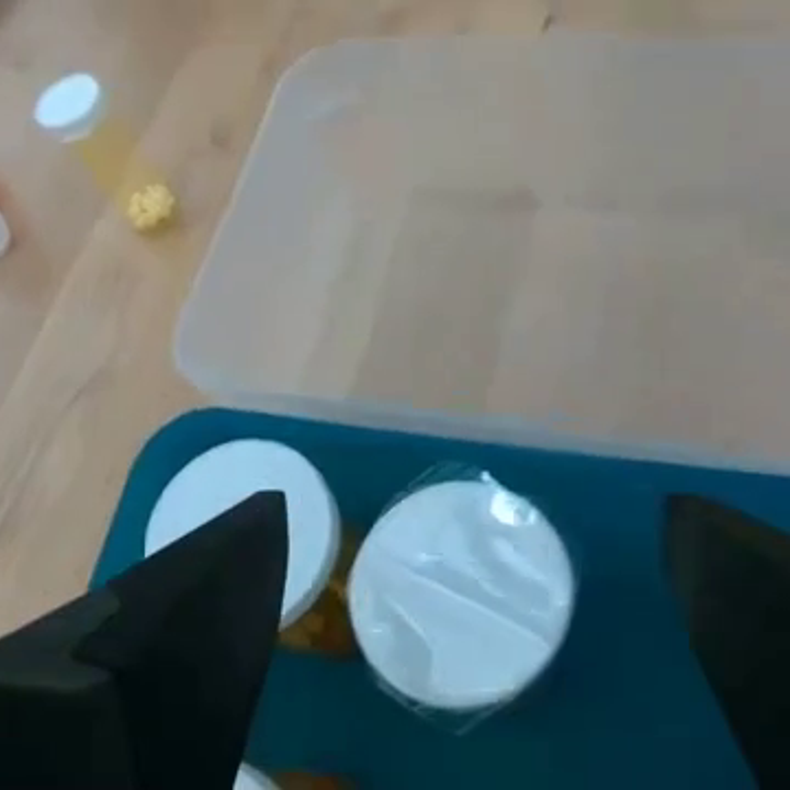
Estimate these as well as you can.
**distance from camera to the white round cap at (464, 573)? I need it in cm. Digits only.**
14.1

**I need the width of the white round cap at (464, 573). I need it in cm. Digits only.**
4.4

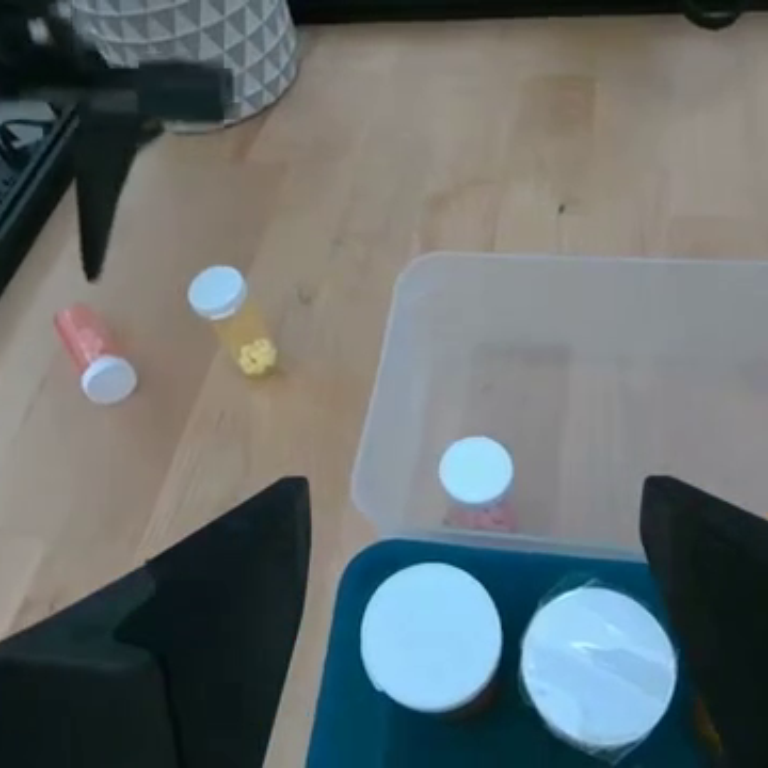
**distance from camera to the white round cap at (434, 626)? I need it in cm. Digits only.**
21.6

